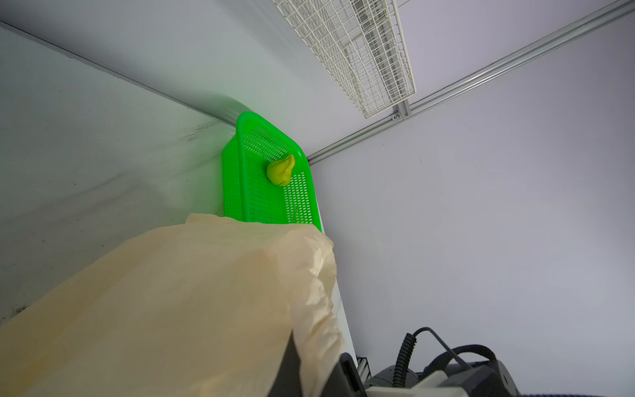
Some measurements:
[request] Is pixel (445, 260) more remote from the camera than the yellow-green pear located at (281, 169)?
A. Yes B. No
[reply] A.
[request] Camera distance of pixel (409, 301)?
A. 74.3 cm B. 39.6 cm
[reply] A.
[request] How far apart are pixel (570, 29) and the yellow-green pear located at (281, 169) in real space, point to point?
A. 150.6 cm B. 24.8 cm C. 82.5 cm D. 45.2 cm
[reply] C.
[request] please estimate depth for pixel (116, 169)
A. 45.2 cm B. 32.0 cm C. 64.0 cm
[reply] B.
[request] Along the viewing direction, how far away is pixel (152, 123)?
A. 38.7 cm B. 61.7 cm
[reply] A.
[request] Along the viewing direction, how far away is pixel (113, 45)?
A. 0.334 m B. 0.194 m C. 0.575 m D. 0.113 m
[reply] A.
